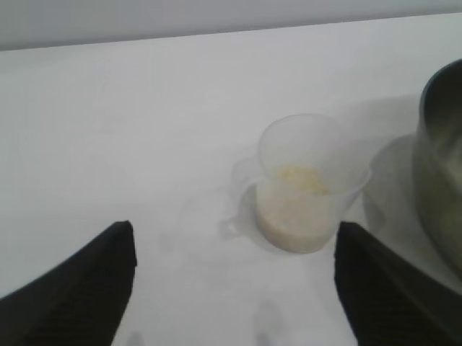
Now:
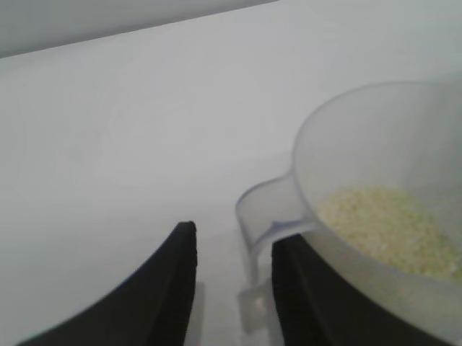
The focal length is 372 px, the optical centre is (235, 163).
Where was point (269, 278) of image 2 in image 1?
[237, 214]
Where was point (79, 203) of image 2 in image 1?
[113, 164]
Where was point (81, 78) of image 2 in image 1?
[99, 73]
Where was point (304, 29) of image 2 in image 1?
[266, 55]
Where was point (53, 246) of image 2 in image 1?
[101, 189]
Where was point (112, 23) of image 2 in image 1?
[119, 30]
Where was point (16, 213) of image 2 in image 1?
[70, 167]
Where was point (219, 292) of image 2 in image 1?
[208, 219]
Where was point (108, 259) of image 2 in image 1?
[138, 198]
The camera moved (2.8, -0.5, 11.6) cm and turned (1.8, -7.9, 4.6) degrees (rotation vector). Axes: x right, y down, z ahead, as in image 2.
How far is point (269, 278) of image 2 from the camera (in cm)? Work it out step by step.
In image 1: (237, 214)
Lens distortion: small
Without the rotation = (237, 214) rotated by (-1.8, 7.9, -4.6) degrees = (293, 224)
Shift in y = 224 - 278 = -54 px
Pixels from centre = 224 - 163 = 61 px
Depth = (focal length × move down - pixels from centre × move ahead) / shift = (372 × (-0.5) - 61 × 11.6) / (-54) = (-186 - 707.6) / (-54) = -893.6 / (-54) = 16.5 cm
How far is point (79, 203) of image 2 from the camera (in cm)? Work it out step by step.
In image 1: (113, 164)
Lens distortion: small
Without the rotation = (113, 164) rotated by (-1.8, 7.9, -4.6) degrees = (168, 183)
Shift in x = 168 - 79 = 89 px
Pixels from centre = 168 - 235 = -67 px
Depth = (focal length × move right - pixels from centre × move ahead) / shift = (372 × 2.8 - (-67) × 11.6) / 89 = (1041.6 - (-777.2)) / 89 = 1818.8 / 89 = 20.4 cm
